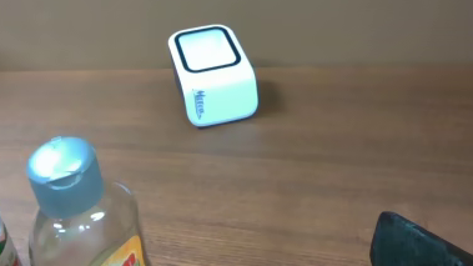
Right or left: which way to slide the gripper toward the bottle at <90, 265>? Answer in a sentence.
Answer:
Pretty sure it's left.
How far does the hand have to reach forward to get level with the bottle at <90, 265>? Answer in a sentence.
Answer:
The bottle at <90, 265> is 0.062 metres ahead.
In the wrist camera's image, what's the vertical gap between the bottle at <90, 265> and the gripper's pointing direction? Answer in a sentence.
Answer:
Move 0.083 metres down.
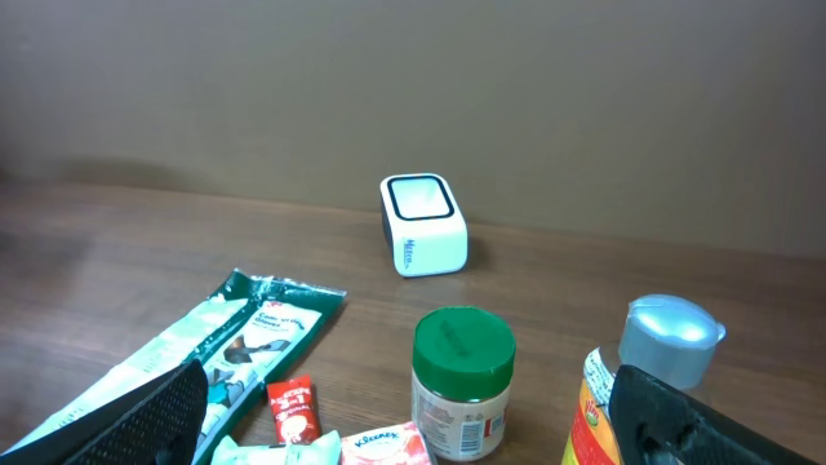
Right or left: which way to slide the gripper toward the package at <385, 446>? Answer in a sentence.
Answer:
Pretty sure it's left.
How far does the hand have to reach forward to get level with the barcode at <471, 426>? Answer in a sentence.
Answer:
The barcode at <471, 426> is 0.115 metres ahead.
In the wrist camera's image, what's the vertical gap between the package at <385, 446> and the gripper's pointing direction? Answer in a sentence.
Answer:
Move 0.157 metres down.
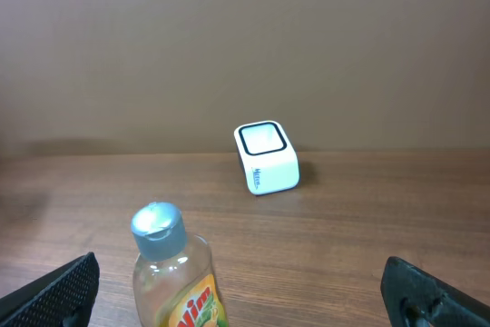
Right or left: which way to slide the gripper toward the bottle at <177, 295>? Answer in a sentence.
Answer:
Pretty sure it's left.
How far does the hand have to reach forward to get level with the bottle? Answer in a sentence.
Answer:
The bottle is 0.062 metres ahead.
In the wrist camera's image, what's the vertical gap between the bottle and the gripper's pointing direction? Answer in a sentence.
Answer:
Move 0.083 metres down.
